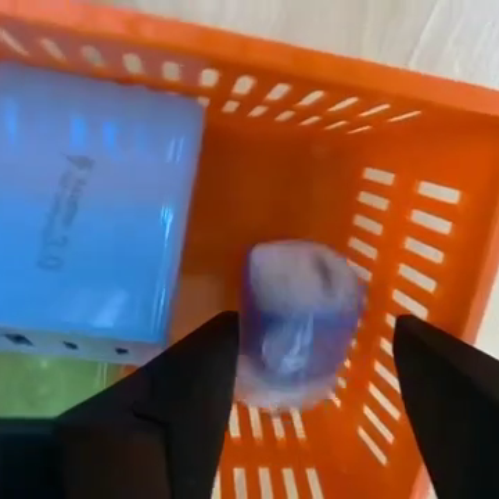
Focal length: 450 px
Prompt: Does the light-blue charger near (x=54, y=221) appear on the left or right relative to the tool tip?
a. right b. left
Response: b

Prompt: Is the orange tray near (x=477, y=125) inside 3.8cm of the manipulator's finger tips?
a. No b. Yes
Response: a

